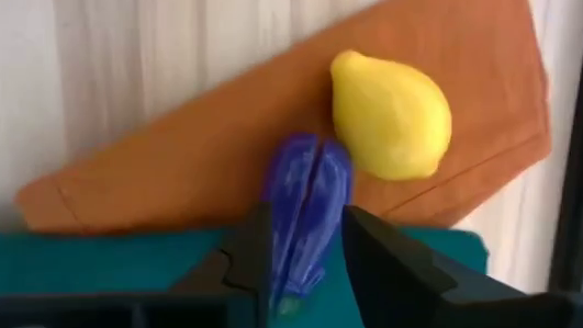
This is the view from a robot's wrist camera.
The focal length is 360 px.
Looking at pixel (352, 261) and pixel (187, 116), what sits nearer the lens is pixel (352, 261).
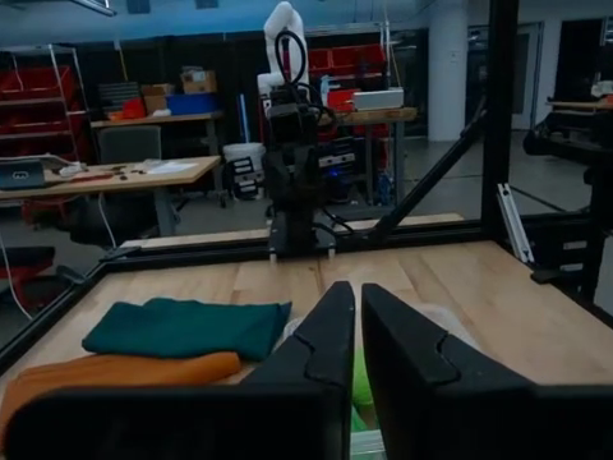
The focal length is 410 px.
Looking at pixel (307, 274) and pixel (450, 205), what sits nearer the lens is pixel (307, 274).
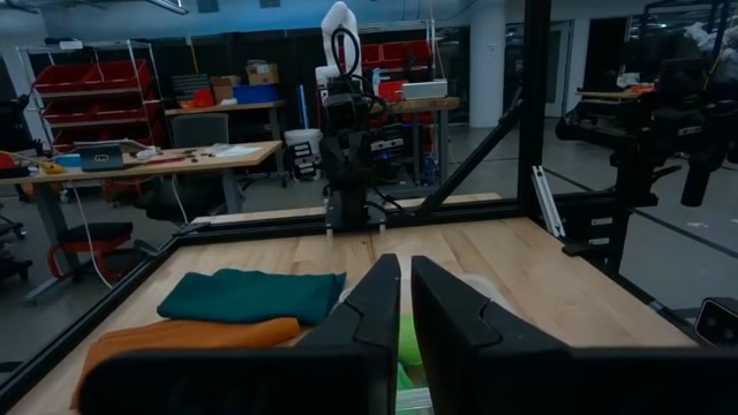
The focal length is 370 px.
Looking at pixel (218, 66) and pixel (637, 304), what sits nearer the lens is pixel (637, 304).
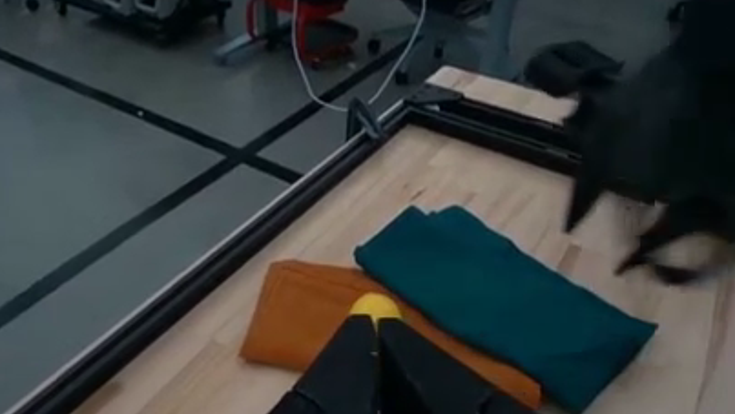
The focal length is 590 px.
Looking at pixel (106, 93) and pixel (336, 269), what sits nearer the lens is pixel (336, 269).
